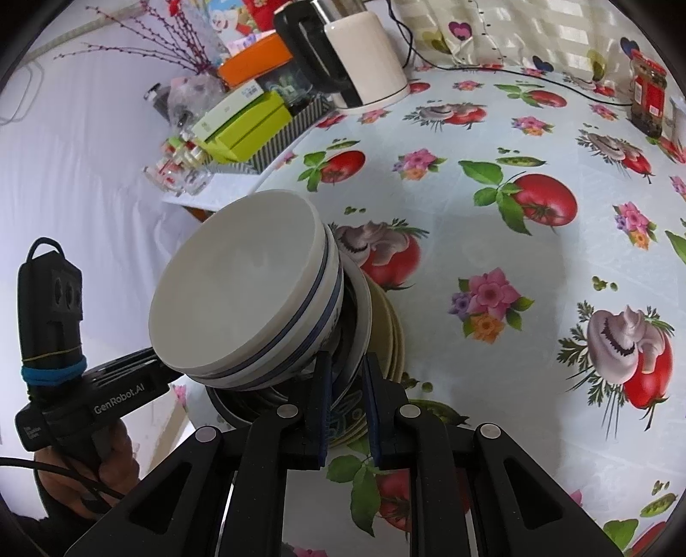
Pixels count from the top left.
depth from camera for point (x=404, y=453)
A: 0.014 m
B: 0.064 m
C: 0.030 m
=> B
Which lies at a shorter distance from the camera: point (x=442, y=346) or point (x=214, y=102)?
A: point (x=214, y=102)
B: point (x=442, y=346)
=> B
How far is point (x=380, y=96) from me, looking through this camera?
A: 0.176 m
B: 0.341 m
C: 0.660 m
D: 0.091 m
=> B
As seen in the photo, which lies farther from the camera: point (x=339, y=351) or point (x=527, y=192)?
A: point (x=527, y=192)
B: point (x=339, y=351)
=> A
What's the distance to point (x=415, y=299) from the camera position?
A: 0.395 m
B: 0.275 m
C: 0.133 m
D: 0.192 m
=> D
